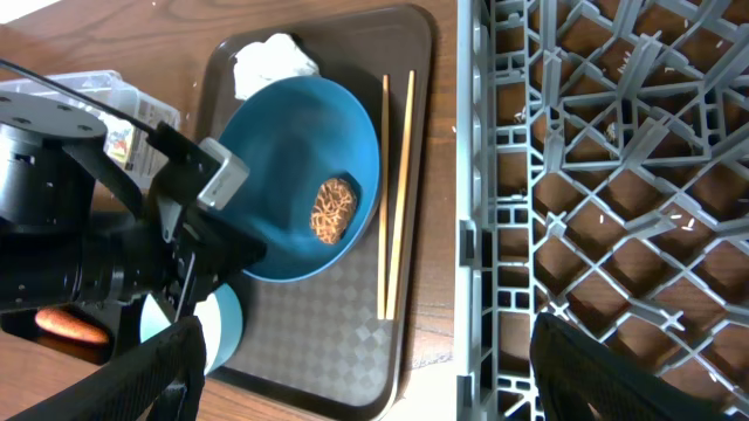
If the wrist turned the camera away from the carrot, would it be turning left or right?
right
To move the carrot closer to the middle of the picture, which way would it have to go, right or left?
right
